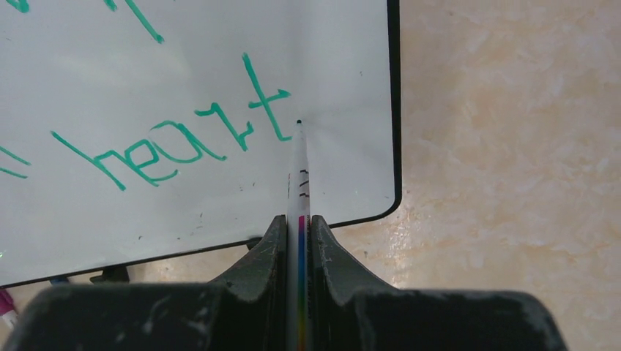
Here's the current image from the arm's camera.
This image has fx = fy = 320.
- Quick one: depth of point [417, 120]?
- Somewhere near 29.3 centimetres.
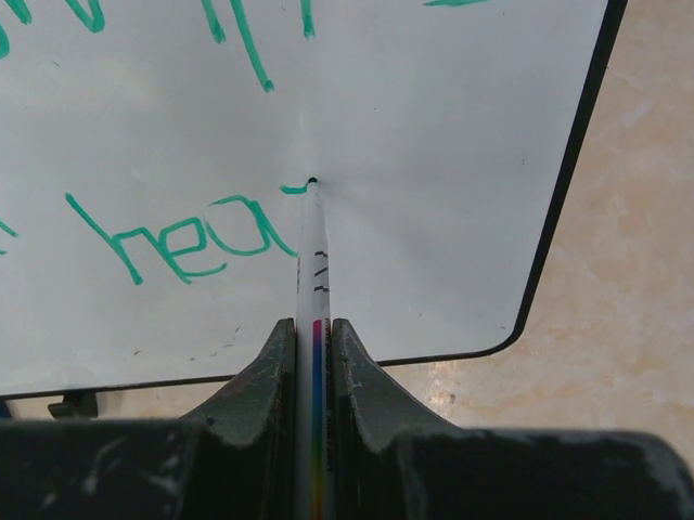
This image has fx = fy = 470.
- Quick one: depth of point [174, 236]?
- Somewhere near 20.1 centimetres.
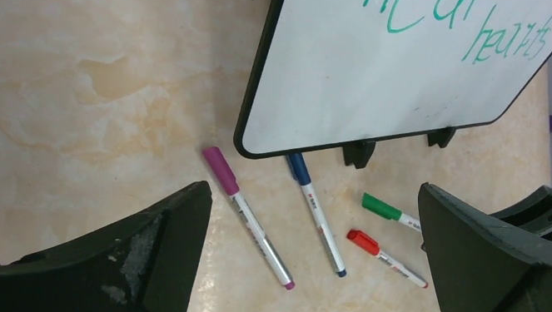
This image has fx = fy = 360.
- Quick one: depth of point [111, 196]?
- Somewhere near 25.1 centimetres.
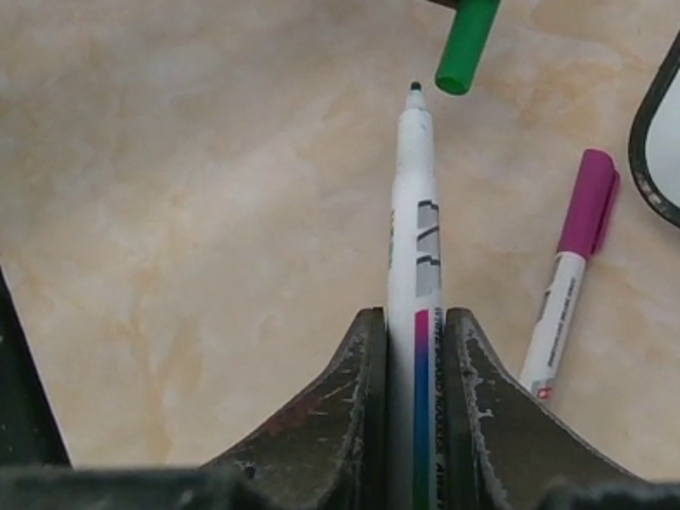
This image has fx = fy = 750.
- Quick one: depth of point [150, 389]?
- Somewhere near 26.2 centimetres.
